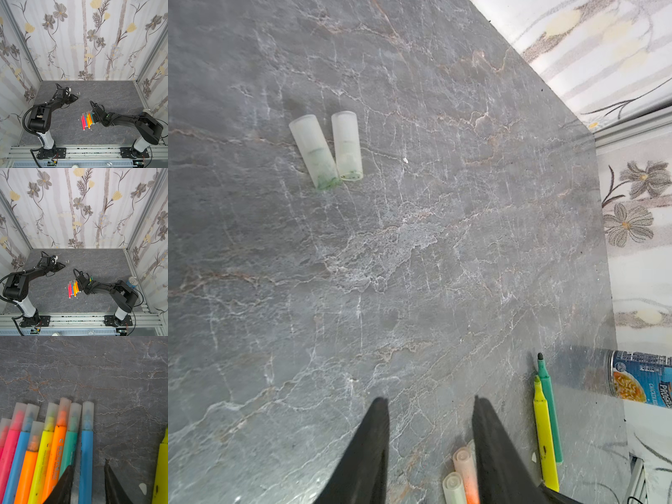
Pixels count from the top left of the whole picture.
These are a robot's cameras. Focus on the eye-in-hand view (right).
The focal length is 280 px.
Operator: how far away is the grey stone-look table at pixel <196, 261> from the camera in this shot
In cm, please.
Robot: Roughly 13 cm.
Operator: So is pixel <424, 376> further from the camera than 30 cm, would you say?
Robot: No.
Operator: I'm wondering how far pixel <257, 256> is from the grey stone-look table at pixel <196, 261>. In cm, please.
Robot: Roughly 2 cm.
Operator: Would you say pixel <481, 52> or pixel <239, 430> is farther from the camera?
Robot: Pixel <481, 52>.
